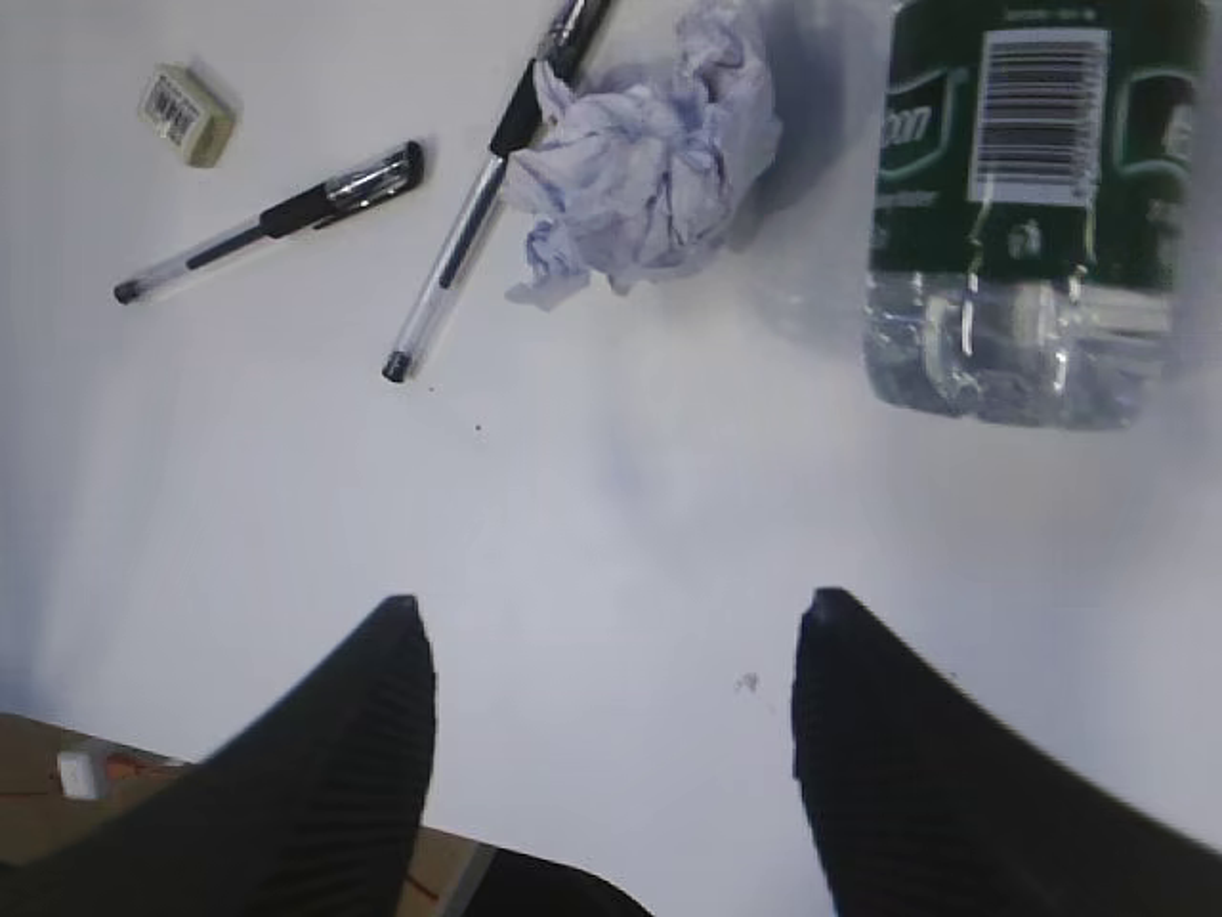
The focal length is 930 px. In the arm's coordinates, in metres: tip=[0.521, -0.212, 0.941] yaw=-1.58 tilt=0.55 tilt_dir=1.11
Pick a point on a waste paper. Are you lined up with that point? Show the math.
Waste paper: pixel (650, 163)
Where the gripper would land: (866, 422)
Error right in the image ≈ -0.042 m
Error up in the image ≈ 0.065 m
Image right, in the arm's axes = (cos(yaw), sin(yaw)) = (cos(-1.58), sin(-1.58)) = (-0.009, -1.000)
Image up, in the arm's axes = (-sin(yaw), cos(yaw)) = (1.000, -0.009)
Move = error right × image right + error up × image up = -0.042 × (-0.009, -1.000) + 0.065 × (1.000, -0.009) = (0.065, 0.041) m
Goal = tip + move = (0.521, -0.212) + (0.065, 0.041) = (0.586, -0.171) m
Length of the move = √(0.065² + 0.041²) = 0.077 m
Lined up (within 0.02 m)? 0.077 ≥ 0.02, so no
